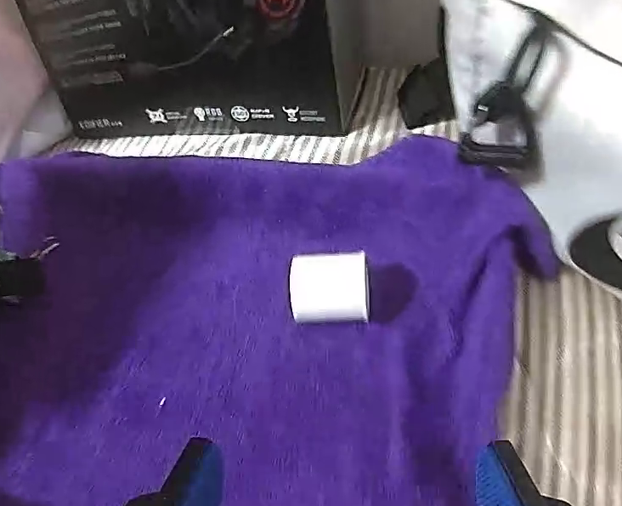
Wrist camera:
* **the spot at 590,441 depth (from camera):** 18.0 cm
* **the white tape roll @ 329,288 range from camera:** 21.4 cm
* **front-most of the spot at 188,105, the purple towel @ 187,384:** the purple towel @ 187,384
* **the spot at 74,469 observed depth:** 20.2 cm
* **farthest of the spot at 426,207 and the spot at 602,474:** the spot at 426,207
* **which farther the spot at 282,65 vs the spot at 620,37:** the spot at 282,65
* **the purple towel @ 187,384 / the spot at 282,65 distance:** 18.5 cm
